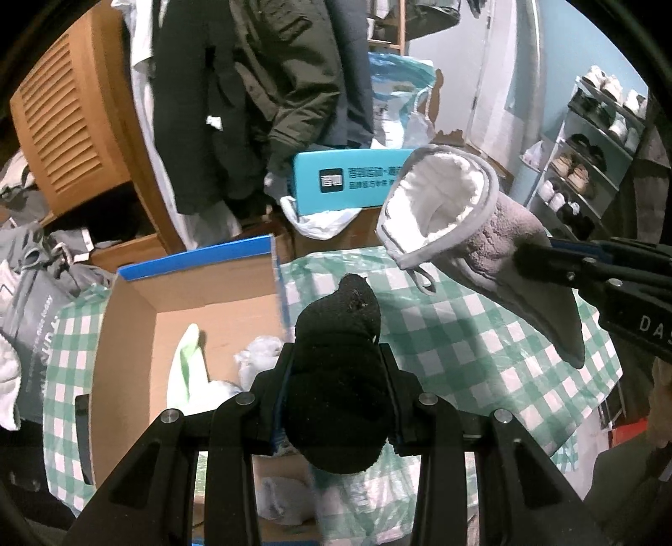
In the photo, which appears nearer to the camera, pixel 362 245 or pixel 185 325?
pixel 185 325

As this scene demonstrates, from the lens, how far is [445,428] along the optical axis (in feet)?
0.204

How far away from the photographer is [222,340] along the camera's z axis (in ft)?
1.040

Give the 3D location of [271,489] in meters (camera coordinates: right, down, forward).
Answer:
(-0.059, 0.194, 0.179)

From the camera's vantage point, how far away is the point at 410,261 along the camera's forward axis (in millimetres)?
116

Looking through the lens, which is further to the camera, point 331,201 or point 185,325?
point 331,201

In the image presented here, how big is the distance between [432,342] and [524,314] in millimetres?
211

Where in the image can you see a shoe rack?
(588, 160)

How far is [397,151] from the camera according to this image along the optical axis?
50.7 centimetres

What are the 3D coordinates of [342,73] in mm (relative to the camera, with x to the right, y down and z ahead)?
(14, -402, 373)

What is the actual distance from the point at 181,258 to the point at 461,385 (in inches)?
15.26

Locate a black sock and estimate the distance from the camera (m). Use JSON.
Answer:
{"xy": [336, 378], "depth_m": 0.083}

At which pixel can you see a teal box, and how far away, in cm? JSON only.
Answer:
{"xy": [345, 181], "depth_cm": 51.6}

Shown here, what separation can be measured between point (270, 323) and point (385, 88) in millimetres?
548

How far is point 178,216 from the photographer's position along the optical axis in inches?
23.23

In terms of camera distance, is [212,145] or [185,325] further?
[212,145]

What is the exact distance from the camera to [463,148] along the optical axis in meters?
1.589

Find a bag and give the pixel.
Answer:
(30,294)

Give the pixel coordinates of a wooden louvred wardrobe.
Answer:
[72,126]

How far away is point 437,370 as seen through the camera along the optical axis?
0.307 meters

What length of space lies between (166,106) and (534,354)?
82.3cm

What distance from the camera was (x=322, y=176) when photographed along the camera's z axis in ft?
1.636

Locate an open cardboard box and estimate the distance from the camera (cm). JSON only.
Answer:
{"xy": [126, 328], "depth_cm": 25.2}
